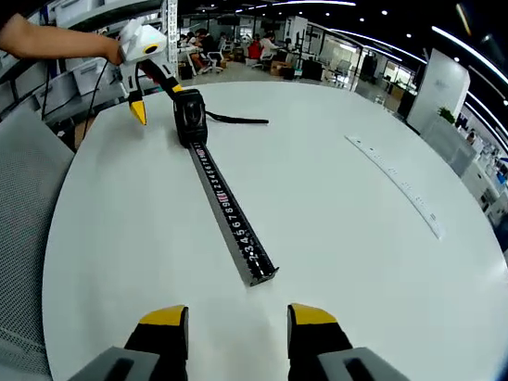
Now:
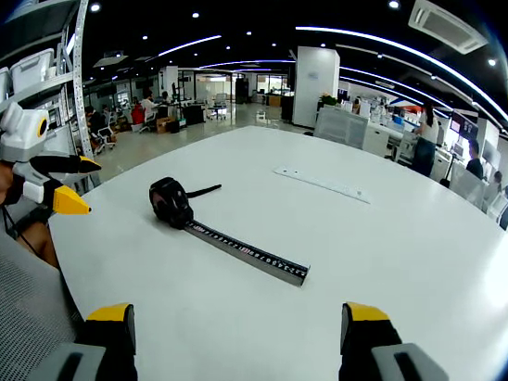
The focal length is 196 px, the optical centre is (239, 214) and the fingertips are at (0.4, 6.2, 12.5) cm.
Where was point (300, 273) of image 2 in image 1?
[260, 270]
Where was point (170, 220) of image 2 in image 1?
[180, 134]
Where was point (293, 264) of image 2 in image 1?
[261, 251]
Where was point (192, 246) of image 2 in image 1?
[181, 168]
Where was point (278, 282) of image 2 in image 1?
[229, 261]
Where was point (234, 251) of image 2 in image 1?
[210, 193]
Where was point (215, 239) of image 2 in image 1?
[205, 170]
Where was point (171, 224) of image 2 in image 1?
[180, 139]
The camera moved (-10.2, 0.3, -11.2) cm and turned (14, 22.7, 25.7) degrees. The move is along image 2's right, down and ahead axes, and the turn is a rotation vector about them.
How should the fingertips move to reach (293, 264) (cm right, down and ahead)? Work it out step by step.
In image 1: (261, 251)
Lens distortion: small
With the camera's turn undone = (261, 251) rotated by (-14, -22.7, -25.7) degrees = (210, 307)
Parallax in x = 210 − 293 = -83 px
Pixels from centre = 210 − 239 = -29 px
Depth = (focal length × move right − pixels from centre × move ahead) / parallax = (196 × (-10.2) − (-29) × (-11.2)) / (-83) = (-1999.2 − 324.8) / (-83) = -2324 / (-83) = 28.0 cm
Right of the camera ≈ 8.1 cm
Down from the camera ≈ 7.6 cm
Offset = (right, down, depth) − fingertips = (8.1, 7.6, 28.0) − (0.4, 6.2, 12.5) = (7.7, 1.4, 15.5) cm
Between the fingers? no
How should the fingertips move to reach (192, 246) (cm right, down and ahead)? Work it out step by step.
In image 1: (181, 168)
Lens distortion: small
With the camera's turn undone = (181, 168) rotated by (-14, -22.7, -25.7) degrees = (76, 267)
Parallax in x = 76 − 192 = -116 px
Pixels from centre = 76 − 239 = -163 px
Depth = (focal length × move right − pixels from centre × move ahead) / parallax = (196 × (-10.2) − (-163) × (-11.2)) / (-116) = (-1999.2 − 1825.6) / (-116) = -3824.8 / (-116) = 33.0 cm
Right of the camera ≈ -8.2 cm
Down from the camera ≈ 5.6 cm
Offset = (right, down, depth) − fingertips = (-8.2, 5.6, 33.0) − (0.4, 6.2, 12.5) = (-8.6, -0.6, 20.5) cm
Between the fingers? no
